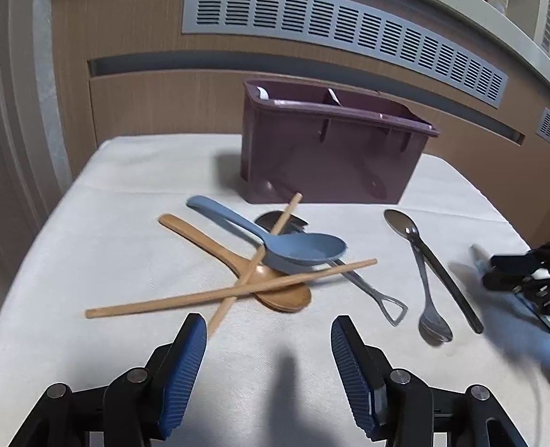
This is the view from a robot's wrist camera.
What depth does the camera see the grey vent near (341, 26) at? approximately 0.328 m
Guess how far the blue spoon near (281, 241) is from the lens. approximately 0.210 m
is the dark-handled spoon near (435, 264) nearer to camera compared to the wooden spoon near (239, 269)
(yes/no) no
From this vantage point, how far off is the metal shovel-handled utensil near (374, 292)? approximately 0.208 m
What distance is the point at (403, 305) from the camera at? approximately 0.201 m
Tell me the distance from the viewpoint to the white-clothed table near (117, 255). approximately 0.196 m
